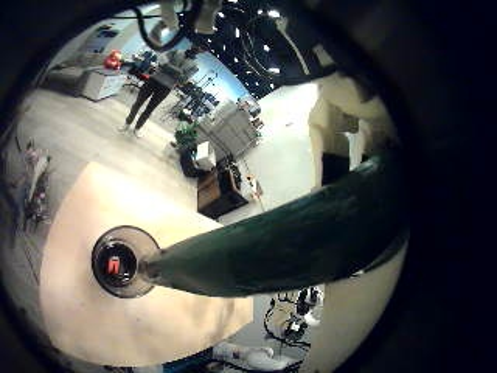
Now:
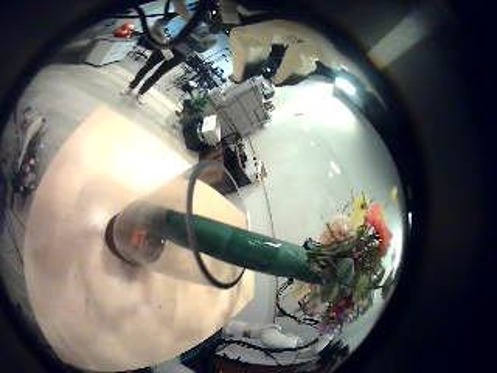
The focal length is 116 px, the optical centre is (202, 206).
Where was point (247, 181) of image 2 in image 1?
[244, 201]
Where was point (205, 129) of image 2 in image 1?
[199, 157]
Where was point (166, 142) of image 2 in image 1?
[164, 173]
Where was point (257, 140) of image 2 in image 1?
[250, 159]
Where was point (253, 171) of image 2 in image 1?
[249, 191]
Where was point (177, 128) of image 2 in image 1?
[174, 157]
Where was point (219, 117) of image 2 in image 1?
[212, 142]
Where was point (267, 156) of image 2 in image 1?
[262, 173]
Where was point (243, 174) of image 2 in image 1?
[238, 195]
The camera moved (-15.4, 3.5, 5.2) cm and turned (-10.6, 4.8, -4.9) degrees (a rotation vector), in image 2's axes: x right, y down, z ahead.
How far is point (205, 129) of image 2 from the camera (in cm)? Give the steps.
In image 1: (199, 157)
Lens distortion: too large to triangulate
Depth by eye ~ 153.8 cm
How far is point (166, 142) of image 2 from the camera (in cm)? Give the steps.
In image 1: (164, 173)
Lens distortion: too large to triangulate
Depth by eye ~ 145.4 cm
